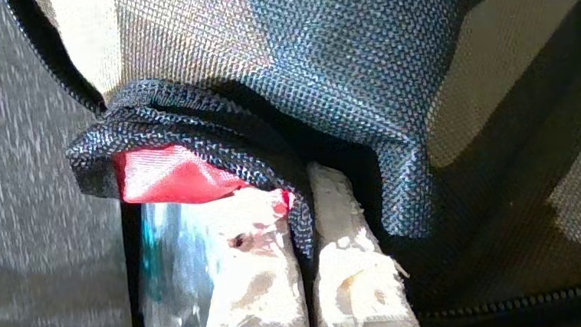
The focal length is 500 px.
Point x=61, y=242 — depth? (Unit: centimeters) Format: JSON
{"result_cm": 55.7}

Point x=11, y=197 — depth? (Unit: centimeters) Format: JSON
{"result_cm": 51.1}

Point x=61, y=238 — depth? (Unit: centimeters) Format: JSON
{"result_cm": 55.6}

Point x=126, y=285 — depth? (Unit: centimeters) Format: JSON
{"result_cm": 62.2}

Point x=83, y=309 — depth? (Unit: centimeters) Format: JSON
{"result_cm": 58.9}

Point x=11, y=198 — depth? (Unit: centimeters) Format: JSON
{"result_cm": 51.1}

